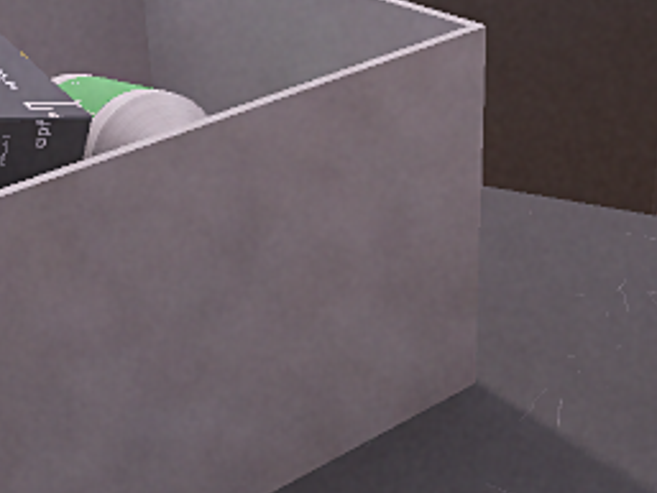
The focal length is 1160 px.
Operator: Find the distance between the surface at [223, 167] and the surface at [52, 486].
Robot: 5.0 inches
Operator: Does the surface at [177, 307] sit beyond the 20 inches mark from the camera? Return a boolean.
Robot: false
Operator: how about the surface at [272, 139], is it farther than 40 inches from the camera
Return a boolean.
Robot: false
Operator: Give me the range from the camera to the surface at [277, 128].
Robot: 16.1 inches
Operator: ok so the surface at [223, 167] and the surface at [180, 108], which one is further away from the camera in this shot
Robot: the surface at [180, 108]
Operator: How far is the surface at [200, 197] from me, looking through this camera?
Robot: 15.7 inches
Operator: how far is it the surface at [177, 307] to the surface at [200, 197]
Robot: 1.6 inches
Operator: What depth would a depth sensor at the camera report for the surface at [52, 486]?
Robot: 15.9 inches
